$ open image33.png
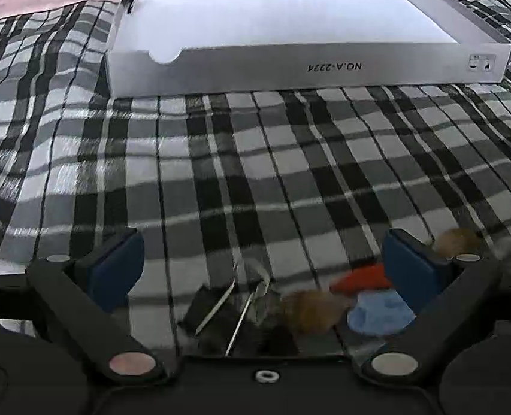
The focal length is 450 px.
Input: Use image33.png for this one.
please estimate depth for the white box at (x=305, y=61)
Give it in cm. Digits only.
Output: 27.5
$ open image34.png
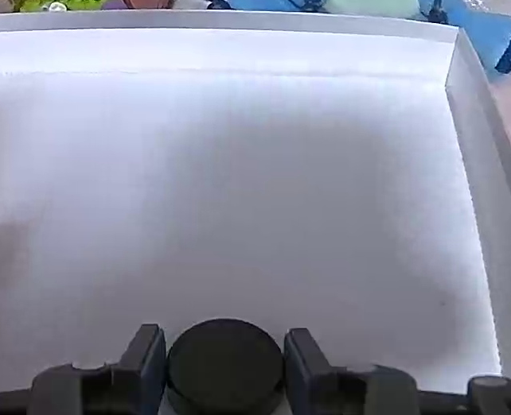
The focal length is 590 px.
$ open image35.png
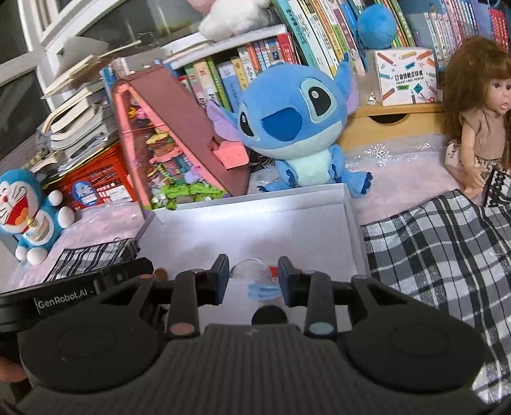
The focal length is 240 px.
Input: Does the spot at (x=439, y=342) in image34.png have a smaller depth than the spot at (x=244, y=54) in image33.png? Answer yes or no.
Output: Yes
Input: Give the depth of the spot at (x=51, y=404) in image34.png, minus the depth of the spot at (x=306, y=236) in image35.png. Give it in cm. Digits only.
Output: -19.7
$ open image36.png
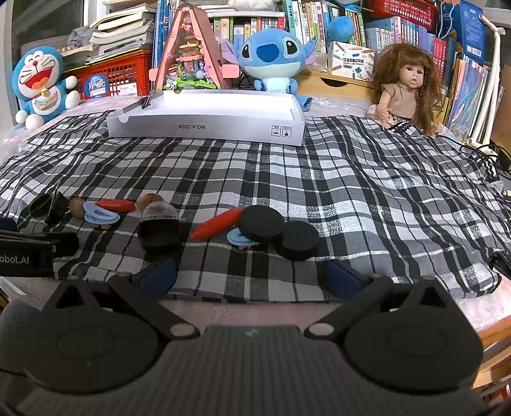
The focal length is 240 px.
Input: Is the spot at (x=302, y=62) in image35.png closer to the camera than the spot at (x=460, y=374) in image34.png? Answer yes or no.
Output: No
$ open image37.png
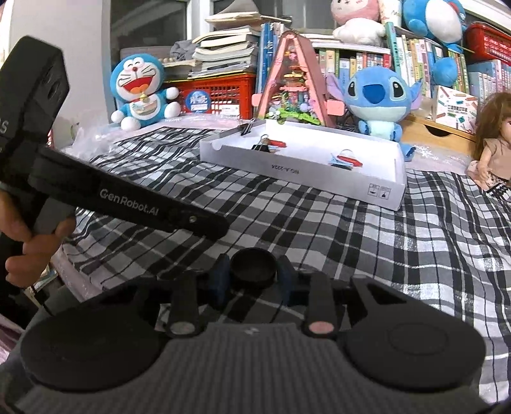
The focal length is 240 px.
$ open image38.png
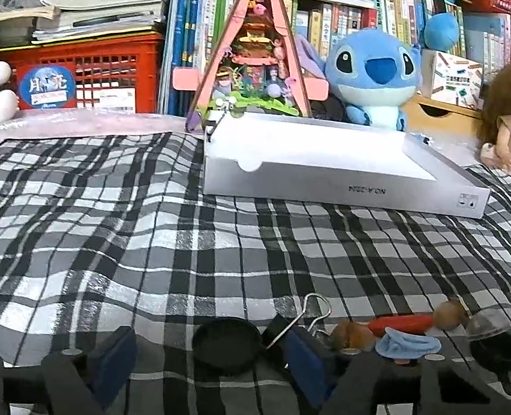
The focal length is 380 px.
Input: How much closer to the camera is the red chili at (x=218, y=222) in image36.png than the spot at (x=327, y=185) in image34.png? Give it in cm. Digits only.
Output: 5.3
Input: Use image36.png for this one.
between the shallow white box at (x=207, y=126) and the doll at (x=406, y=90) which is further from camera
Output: doll
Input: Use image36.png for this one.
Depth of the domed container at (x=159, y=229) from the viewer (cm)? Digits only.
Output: 16.0
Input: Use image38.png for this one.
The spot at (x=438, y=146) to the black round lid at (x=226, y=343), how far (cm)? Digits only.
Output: 61.0
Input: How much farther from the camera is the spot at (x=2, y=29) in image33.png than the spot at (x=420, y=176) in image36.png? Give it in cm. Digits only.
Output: 8.0
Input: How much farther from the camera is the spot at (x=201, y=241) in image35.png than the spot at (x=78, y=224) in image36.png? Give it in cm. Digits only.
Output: 14.8
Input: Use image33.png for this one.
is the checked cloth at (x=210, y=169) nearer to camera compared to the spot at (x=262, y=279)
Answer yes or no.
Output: No
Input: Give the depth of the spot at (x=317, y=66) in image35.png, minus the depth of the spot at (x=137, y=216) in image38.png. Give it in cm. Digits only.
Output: 6.2
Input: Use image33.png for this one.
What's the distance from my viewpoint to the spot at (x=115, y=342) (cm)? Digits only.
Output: 6.9
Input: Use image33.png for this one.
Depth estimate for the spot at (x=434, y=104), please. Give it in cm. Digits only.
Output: 28.1
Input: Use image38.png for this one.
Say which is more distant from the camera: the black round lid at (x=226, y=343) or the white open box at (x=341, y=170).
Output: white open box
